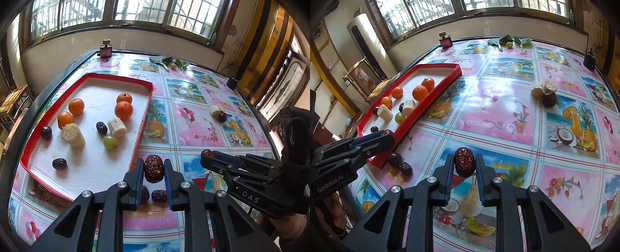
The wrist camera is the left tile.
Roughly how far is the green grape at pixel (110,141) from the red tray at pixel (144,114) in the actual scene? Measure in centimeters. approx 8.6 cm
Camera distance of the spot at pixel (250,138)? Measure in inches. Somewhere near 11.1 in.
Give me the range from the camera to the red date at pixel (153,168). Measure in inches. I'd estimate 4.3 in.
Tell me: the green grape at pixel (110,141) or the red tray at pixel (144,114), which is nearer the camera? The green grape is nearer.
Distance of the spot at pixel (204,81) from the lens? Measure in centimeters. Somewhere near 43.9 cm.
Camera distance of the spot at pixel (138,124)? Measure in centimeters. Around 22.4 cm.
